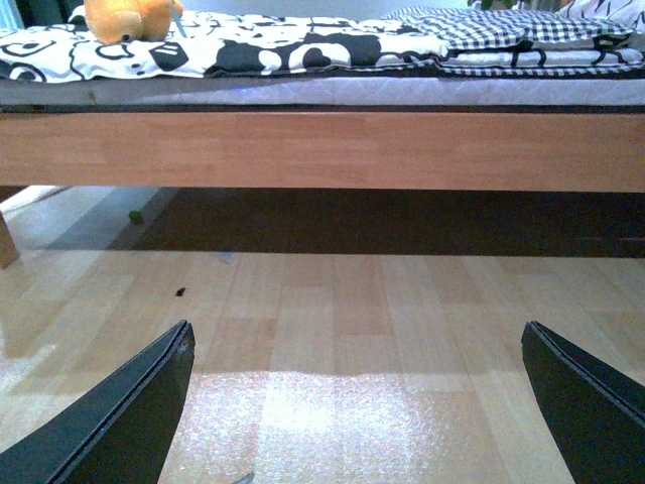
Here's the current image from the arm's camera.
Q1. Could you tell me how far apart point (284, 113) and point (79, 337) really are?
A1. 0.636 m

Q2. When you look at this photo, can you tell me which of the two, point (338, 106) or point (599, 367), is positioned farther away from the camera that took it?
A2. point (338, 106)

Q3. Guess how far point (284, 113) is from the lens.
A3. 0.813 m

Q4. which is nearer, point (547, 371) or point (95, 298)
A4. point (547, 371)

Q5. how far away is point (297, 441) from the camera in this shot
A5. 0.633 m

